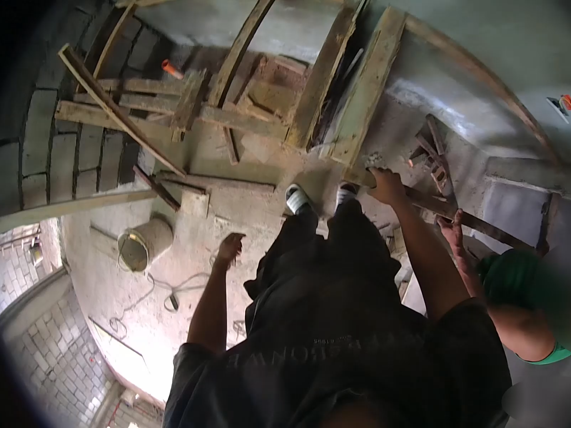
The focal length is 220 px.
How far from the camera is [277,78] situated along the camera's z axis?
1.134 meters

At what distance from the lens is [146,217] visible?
146.3 centimetres

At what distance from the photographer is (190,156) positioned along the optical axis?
4.227ft

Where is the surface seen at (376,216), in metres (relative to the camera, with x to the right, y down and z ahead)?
(0.573, 0.016, 1.312)

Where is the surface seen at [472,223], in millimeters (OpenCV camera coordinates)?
(625, 33, 539)

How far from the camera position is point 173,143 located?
1.256 metres

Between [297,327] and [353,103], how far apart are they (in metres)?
0.529

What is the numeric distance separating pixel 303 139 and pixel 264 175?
0.781 meters

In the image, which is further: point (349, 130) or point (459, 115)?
point (459, 115)

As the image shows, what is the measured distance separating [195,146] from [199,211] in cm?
42.8

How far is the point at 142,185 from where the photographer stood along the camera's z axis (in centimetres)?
134.4

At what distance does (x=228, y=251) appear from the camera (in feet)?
1.949

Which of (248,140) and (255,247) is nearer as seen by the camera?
(248,140)

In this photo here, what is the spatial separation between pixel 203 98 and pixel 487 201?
5.931 feet

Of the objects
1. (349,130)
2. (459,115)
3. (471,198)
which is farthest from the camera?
(471,198)

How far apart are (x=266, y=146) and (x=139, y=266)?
44.69 inches

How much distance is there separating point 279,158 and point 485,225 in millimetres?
1116

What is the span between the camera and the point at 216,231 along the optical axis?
4.665 ft

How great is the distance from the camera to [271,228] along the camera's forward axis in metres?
1.396

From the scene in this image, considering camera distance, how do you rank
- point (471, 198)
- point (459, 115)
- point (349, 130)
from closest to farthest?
point (349, 130), point (459, 115), point (471, 198)

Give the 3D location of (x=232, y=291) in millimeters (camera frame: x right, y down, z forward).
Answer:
(-399, 561, 1501)

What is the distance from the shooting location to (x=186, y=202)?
1371 millimetres
